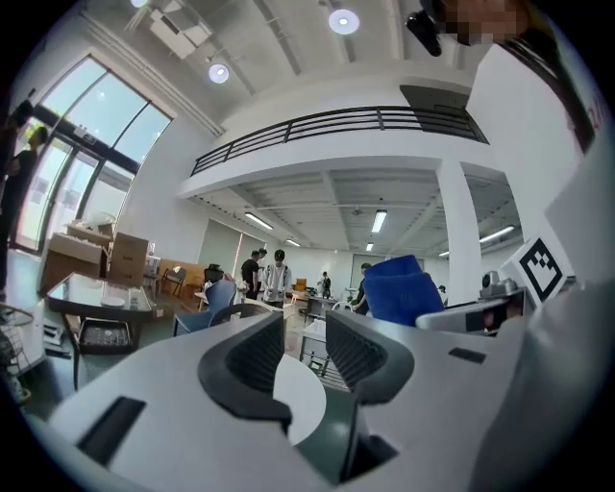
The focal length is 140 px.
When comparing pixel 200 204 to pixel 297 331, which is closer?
pixel 297 331

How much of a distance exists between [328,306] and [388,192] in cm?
309.3

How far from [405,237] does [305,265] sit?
11.738ft

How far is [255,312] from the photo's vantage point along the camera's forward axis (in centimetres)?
117.6

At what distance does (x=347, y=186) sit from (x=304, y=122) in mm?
1402

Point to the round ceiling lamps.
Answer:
(343, 21)

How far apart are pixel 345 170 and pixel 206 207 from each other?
4.06 meters

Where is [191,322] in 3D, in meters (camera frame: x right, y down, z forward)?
(-1.004, 0.696, 0.989)

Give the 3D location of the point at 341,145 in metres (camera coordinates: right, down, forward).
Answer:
(0.426, -1.169, 1.508)

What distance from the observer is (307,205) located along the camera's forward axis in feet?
10.10

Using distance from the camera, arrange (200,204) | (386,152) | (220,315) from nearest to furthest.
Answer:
(220,315) → (386,152) → (200,204)

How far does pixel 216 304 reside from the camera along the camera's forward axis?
127.8 cm

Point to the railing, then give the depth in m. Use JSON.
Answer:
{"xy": [336, 120], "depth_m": 1.891}

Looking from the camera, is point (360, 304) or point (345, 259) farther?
point (345, 259)

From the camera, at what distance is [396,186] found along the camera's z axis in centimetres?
209.3

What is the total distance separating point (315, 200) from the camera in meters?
3.05

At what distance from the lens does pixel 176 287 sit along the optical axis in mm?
2957

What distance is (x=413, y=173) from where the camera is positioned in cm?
169.8

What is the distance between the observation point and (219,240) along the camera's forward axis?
4562 millimetres
